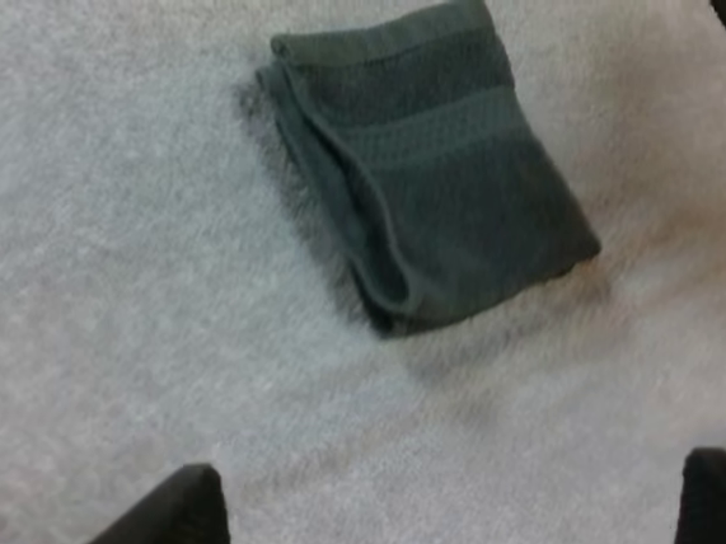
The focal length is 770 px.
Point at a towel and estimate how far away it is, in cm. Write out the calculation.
Position in the image: (453, 212)
Edges: (364, 30), (494, 303)
Span in pixels = √((494 - 364)² + (303 - 30)²) = 302 px
Real span ≈ 15.3 cm
Depth = focal length × real span / span in pixels = 770 × 15.3 / 302 = 39.0 cm
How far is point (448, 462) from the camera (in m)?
0.36
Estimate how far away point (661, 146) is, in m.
0.52
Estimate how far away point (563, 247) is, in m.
0.41
